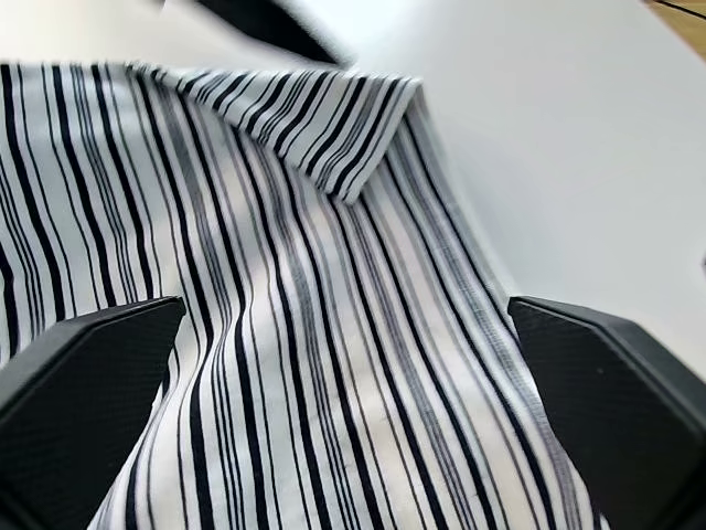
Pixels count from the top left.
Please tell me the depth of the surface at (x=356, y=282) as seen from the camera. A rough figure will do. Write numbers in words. seventeen centimetres
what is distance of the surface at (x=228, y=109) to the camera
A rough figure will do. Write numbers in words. eighteen centimetres
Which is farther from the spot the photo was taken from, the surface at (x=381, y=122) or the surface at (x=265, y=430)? the surface at (x=381, y=122)
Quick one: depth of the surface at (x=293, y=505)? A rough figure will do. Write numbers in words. thirteen centimetres
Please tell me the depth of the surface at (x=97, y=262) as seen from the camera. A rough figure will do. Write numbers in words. sixteen centimetres
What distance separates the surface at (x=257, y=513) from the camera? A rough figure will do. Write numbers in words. thirteen centimetres
